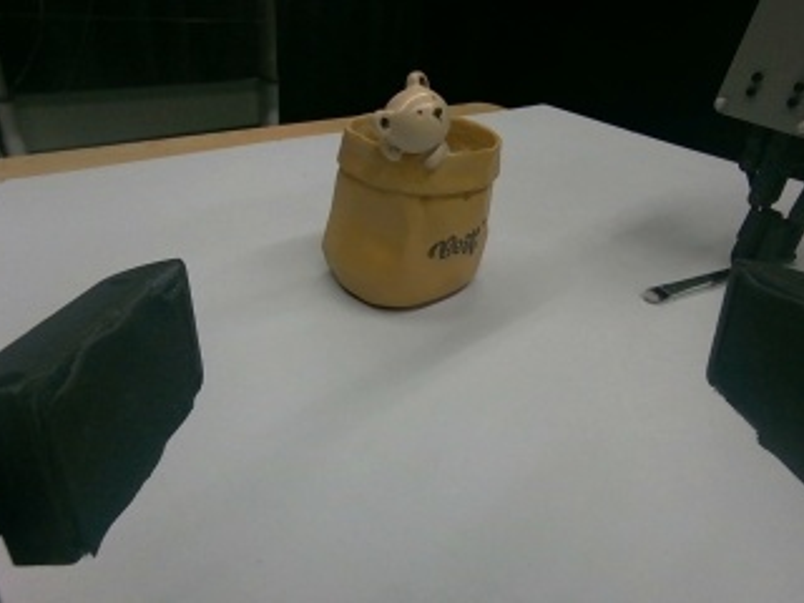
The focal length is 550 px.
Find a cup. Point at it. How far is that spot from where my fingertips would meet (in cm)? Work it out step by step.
Where the fingertips would meet: pixel (465, 311), depth ≈ 11.2 cm
Cup: pixel (413, 214), depth ≈ 24.3 cm
Ahead = object depth - fingertip depth = 24.3 - 11.2 = 13.1 cm
Right of the fingertips ≈ -1.2 cm
Down from the fingertips ≈ -4.1 cm
Distance = sqrt(ahead^2 + right^2 + down^2) = sqrt(13.1^2 + (-1.2)^2 + (-4.1)^2) = 13.8 cm
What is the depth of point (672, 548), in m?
0.173
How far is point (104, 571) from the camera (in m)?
0.147
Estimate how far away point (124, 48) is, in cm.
168.1
